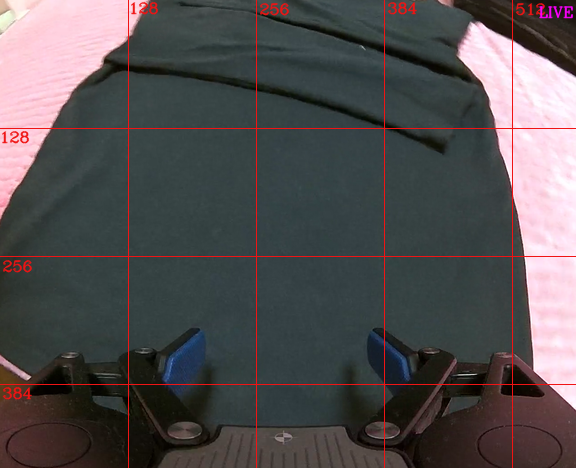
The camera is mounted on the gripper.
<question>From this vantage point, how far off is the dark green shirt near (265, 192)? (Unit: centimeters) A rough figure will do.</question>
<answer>27cm</answer>
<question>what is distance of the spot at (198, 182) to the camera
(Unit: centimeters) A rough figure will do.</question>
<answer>27cm</answer>
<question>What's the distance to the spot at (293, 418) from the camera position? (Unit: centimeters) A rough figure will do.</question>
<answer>19cm</answer>
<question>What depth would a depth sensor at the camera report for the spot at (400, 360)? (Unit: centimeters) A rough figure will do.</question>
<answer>10cm</answer>
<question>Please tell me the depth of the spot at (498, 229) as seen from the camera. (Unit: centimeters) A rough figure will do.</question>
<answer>25cm</answer>
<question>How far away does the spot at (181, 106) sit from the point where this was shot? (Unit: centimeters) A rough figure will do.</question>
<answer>31cm</answer>
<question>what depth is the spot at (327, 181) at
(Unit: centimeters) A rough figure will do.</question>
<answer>27cm</answer>
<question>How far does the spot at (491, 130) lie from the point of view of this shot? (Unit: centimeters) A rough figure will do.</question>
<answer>29cm</answer>
